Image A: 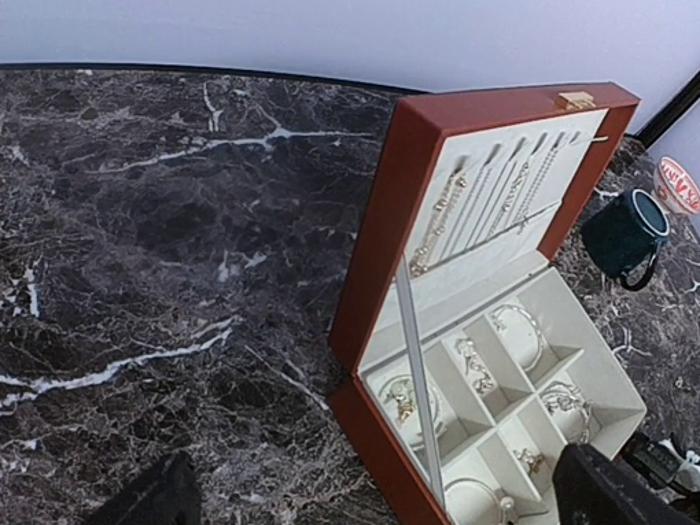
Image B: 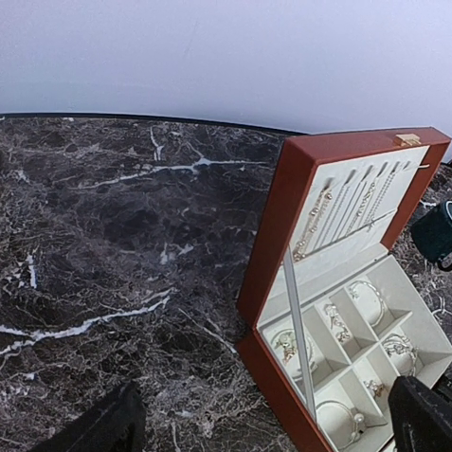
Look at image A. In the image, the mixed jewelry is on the right.
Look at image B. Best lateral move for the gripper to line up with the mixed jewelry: right.
